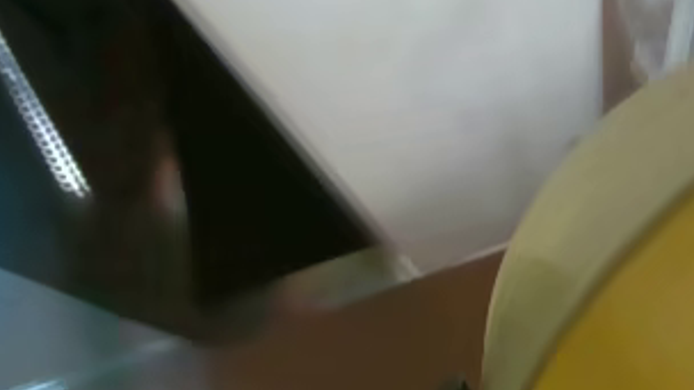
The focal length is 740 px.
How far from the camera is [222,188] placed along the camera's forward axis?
137.4 centimetres

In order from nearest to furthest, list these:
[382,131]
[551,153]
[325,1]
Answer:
[325,1], [382,131], [551,153]

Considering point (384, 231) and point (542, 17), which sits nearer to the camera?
point (542, 17)

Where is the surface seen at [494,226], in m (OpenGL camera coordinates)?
(0.254, -0.055, -1.257)

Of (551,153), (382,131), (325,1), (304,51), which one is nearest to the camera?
(325,1)

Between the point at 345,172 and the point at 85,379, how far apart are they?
0.740 meters

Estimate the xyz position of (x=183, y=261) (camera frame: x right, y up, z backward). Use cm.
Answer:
(-27.4, -11.2, -136.7)

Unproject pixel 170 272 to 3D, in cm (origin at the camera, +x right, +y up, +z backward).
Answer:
(-29.6, -13.1, -136.2)

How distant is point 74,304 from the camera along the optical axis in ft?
4.258

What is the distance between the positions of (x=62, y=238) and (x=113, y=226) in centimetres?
7.7

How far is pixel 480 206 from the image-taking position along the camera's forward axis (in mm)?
1163

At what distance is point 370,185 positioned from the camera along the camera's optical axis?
1014 mm

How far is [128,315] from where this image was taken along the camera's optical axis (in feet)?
4.363

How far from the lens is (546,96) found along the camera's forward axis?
908 mm

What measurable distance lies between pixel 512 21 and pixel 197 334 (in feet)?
2.909

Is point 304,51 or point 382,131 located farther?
point 382,131

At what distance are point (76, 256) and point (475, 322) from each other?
680 mm

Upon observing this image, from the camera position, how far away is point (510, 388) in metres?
0.079

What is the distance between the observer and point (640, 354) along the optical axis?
121mm

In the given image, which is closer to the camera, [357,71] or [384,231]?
[357,71]

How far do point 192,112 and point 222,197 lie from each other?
0.179m

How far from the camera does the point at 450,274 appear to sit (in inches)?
53.91

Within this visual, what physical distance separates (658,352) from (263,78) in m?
0.663
